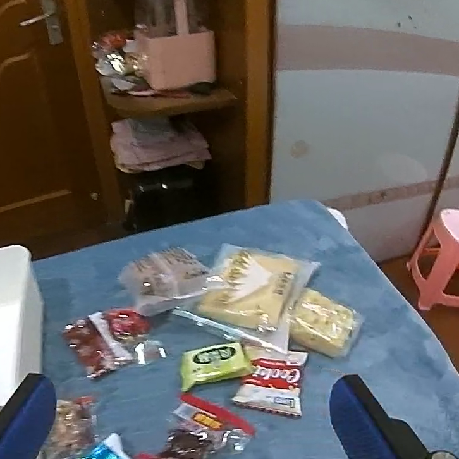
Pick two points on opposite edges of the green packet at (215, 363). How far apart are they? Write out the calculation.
True size ≈ 7.3 cm
Edge pixels: (180, 373), (248, 355)
Size in pixels = √((248 - 180)² + (373 - 355)²) = 70 px
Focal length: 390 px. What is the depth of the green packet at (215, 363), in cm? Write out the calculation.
Distance = focal length · true size / size in pixels = 390 · 7.3 / 70 = 40.7 cm
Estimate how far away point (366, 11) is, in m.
0.713
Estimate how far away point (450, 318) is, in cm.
121.9
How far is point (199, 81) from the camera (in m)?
0.914
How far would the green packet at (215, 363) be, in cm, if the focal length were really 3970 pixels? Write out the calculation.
Distance = focal length · true size / size in pixels = 3970 · 7.3 / 70 = 414.0 cm
